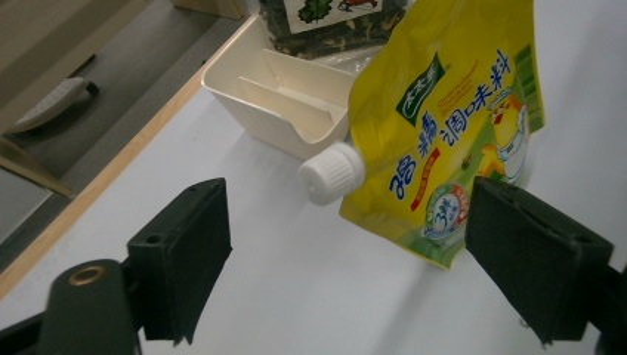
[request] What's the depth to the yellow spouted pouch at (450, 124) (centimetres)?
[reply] Approximately 17.9 centimetres.
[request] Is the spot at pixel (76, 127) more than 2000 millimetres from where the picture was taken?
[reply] No.
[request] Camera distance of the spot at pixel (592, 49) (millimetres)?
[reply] 333 millimetres, roughly.
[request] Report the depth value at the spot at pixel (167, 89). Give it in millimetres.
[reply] That's 1519 millimetres.
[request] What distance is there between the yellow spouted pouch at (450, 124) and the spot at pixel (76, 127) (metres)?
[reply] It's about 1.847 metres.
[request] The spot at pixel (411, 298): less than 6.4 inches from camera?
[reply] No.
